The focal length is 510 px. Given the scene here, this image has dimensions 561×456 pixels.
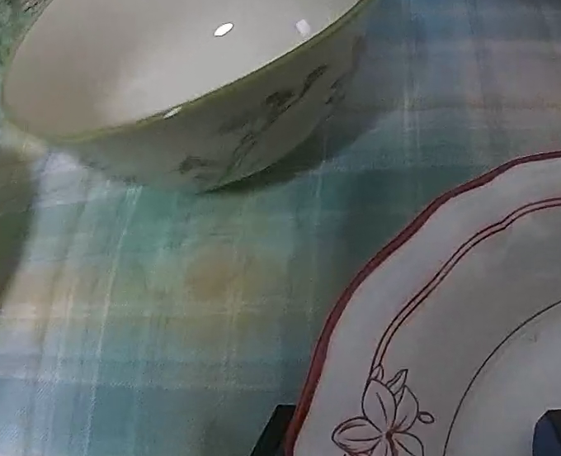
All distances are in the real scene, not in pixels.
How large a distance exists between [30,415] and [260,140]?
4.85 inches

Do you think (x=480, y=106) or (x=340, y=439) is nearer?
(x=340, y=439)

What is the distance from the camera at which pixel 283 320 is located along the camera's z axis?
0.150m

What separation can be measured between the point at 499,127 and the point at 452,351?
0.310 ft

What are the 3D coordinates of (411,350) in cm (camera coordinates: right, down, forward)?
(2.8, 2.7, 10.7)

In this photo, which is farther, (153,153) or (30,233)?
(30,233)

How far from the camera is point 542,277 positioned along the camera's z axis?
11.5cm

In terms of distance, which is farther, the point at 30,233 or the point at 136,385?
the point at 30,233

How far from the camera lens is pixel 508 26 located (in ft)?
0.644

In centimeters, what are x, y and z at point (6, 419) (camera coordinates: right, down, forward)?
(-10.6, 6.4, 15.9)

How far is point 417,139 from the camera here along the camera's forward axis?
0.173 metres

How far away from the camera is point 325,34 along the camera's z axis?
0.358ft

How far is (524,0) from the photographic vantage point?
0.205 metres

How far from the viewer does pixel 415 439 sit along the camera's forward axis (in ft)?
0.336

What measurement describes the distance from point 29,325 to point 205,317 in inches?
3.04

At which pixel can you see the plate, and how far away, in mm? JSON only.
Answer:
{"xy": [496, 304], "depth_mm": 114}

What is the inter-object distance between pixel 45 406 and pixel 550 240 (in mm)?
168

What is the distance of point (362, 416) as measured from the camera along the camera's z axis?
0.324 feet
